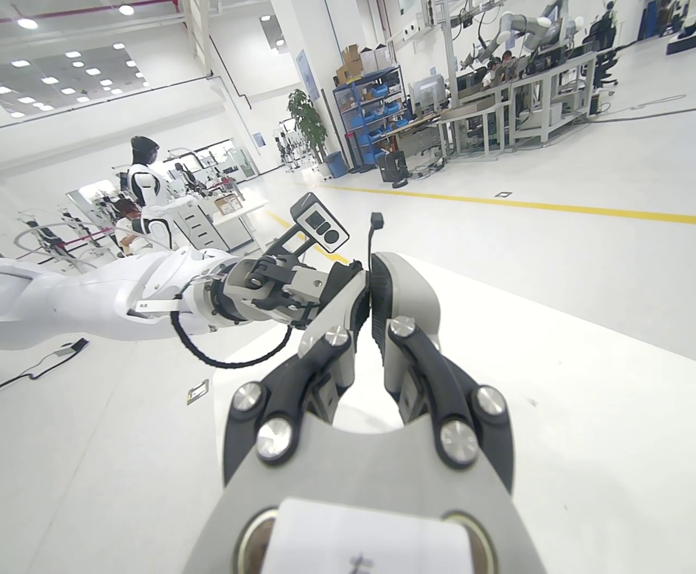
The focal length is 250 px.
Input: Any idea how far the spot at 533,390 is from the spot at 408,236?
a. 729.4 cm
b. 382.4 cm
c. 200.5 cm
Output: c.
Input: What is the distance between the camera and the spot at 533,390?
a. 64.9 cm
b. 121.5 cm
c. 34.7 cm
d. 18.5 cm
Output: c.
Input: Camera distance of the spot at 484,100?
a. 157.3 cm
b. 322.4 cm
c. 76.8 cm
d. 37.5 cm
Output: b.
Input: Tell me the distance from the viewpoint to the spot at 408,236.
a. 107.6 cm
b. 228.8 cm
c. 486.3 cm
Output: b.
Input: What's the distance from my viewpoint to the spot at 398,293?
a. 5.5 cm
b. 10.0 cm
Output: b.
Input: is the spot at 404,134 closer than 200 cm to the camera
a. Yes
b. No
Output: b.
